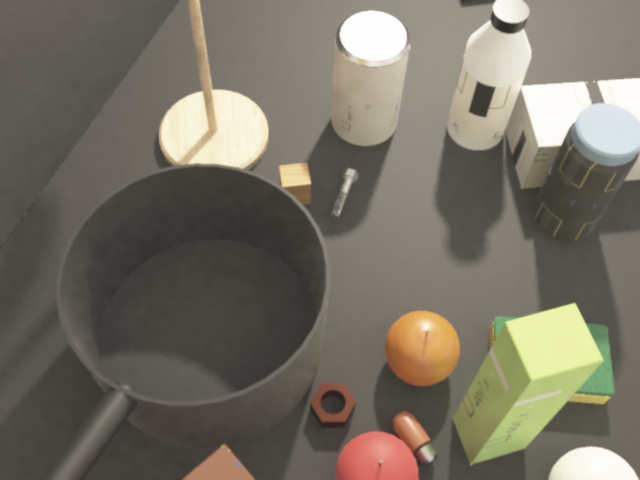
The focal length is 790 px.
Query: What distance separates the bolt at x=348, y=180 from the camera?
[a] 382 millimetres
[b] 1475 millimetres
[c] 750 millimetres
Result: c
Query: the camera and the can at x=368, y=77 more than 1700 millimetres apart?
[a] No
[b] Yes
Result: a
Query: distance camera the bottle at x=490, y=77
[a] 3182 millimetres
[b] 694 millimetres
[c] 1486 millimetres
Result: b
Query: Find the distance between the spot at x=458, y=282 and the camera.
[a] 274 millimetres
[b] 441 millimetres
[c] 170 millimetres
[d] 709 millimetres
Result: d
Query: how much farther is the spot at x=278, y=144 compared to the plug at x=414, y=438
[a] 164 millimetres
[b] 359 millimetres
[c] 785 millimetres
Result: a
Query: Checking: how far is the spot at x=529, y=308 from my camera right now?
[a] 1718 millimetres
[b] 2696 millimetres
[c] 698 millimetres
[d] 1095 millimetres
Result: c
Query: In this image, which is closer: the spot at x=16, y=220 or the spot at x=274, y=241?
[a] the spot at x=274, y=241
[b] the spot at x=16, y=220
Result: a
Query: the depth at the spot at x=518, y=111?
[a] 1933 millimetres
[b] 469 millimetres
[c] 753 millimetres
[d] 1206 millimetres
Result: c
